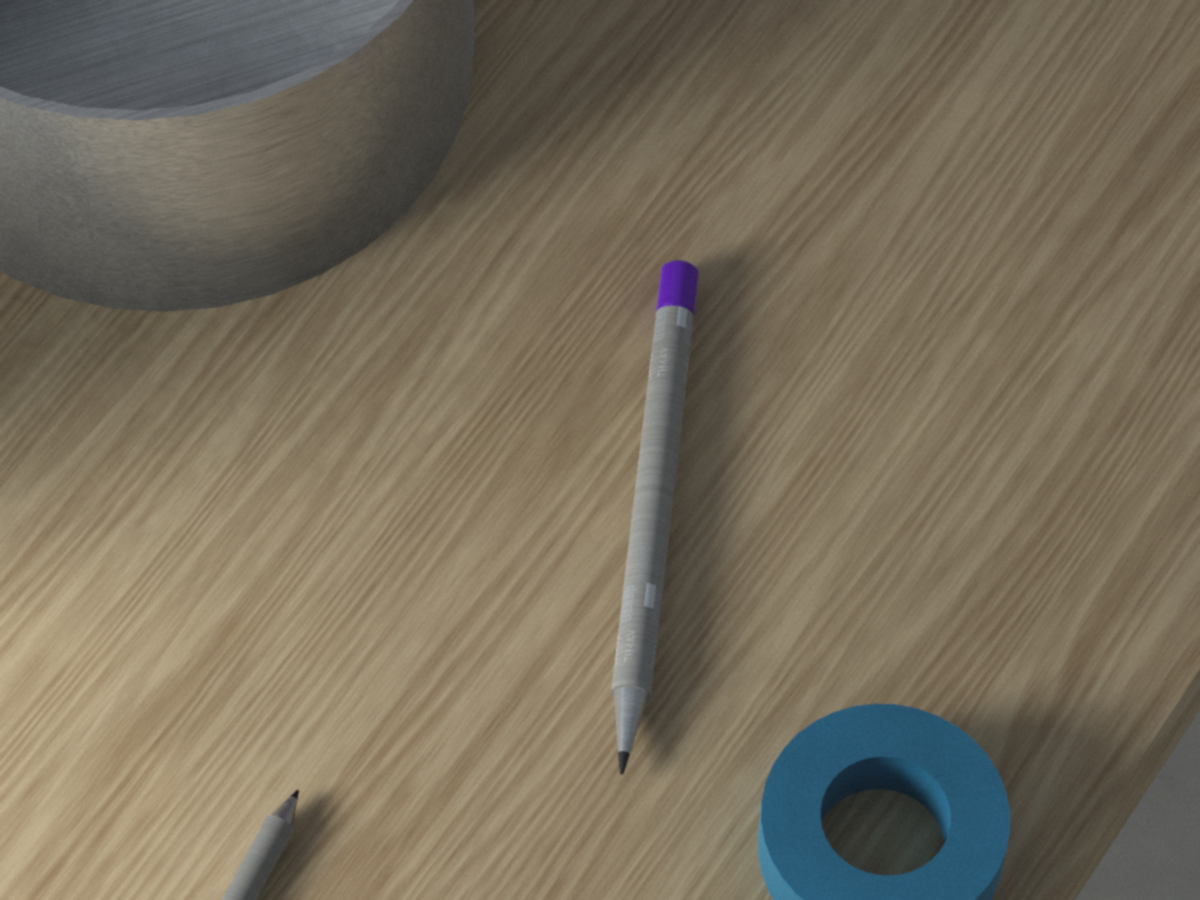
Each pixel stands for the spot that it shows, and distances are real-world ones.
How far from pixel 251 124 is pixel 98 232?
0.06 m

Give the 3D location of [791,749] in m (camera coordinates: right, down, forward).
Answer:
(0.047, 0.074, 1.062)

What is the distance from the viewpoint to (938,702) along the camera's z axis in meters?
1.09

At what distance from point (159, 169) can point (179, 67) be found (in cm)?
10.3

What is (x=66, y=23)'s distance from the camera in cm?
118.6

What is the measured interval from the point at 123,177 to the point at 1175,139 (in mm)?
292

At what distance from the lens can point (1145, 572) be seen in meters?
1.11

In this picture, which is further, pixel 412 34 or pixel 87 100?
pixel 87 100

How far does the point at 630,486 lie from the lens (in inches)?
44.10

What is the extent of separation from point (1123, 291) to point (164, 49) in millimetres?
270

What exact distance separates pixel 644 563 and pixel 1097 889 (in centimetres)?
81.5

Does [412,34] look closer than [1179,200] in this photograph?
Yes

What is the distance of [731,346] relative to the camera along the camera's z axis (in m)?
1.14

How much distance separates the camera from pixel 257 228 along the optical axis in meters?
1.12

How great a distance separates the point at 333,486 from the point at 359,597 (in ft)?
0.11

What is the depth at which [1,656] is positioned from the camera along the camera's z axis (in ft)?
3.59

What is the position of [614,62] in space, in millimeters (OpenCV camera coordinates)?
(4, -107, 1186)

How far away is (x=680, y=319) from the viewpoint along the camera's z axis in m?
1.13

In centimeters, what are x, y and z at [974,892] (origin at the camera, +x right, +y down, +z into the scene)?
(9.1, 10.7, 104.4)

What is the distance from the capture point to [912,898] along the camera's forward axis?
104.3 cm
